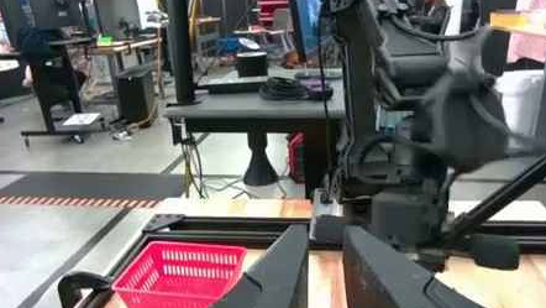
(1) 1 metre: is the spot at (11, 245) farther than that from the camera?
1) No
2) Yes
Solution: 2
(2) If I'm looking through this camera, how far away is the spot at (393, 304)?
1) 0.55 metres
2) 0.07 metres
3) 0.13 metres
4) 0.27 metres
Solution: 2
(3) Next, the distance between the spot at (155, 93) and the spot at (542, 92).
1) 3.90 metres
2) 7.35 metres
Solution: 1
(4) The spot at (155, 93) farther than the spot at (178, 71) by?
1) 1.77 metres
2) 3.78 metres
3) 0.83 metres
4) 0.39 metres
Solution: 2
(5) camera distance: the spot at (271, 228) less than the spot at (142, 170)?
1) No
2) Yes
Solution: 2
(6) How much distance lies between the spot at (393, 304) and the spot at (178, 71), point to point?
1) 0.68 metres
2) 1.02 metres
Solution: 2
(7) Need depth of the spot at (542, 92) from the camera.
1) 2.89 metres
2) 1.79 metres
Solution: 1
